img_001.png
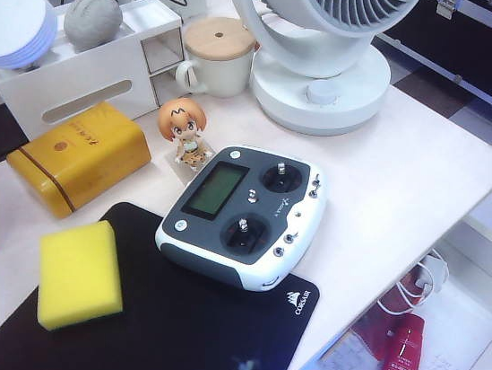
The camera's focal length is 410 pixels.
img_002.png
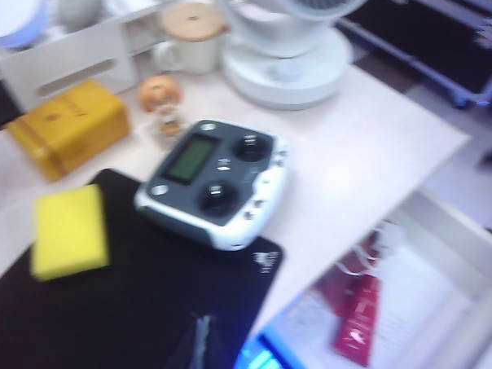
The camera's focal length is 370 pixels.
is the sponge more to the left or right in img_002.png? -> left
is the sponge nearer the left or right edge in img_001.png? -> left
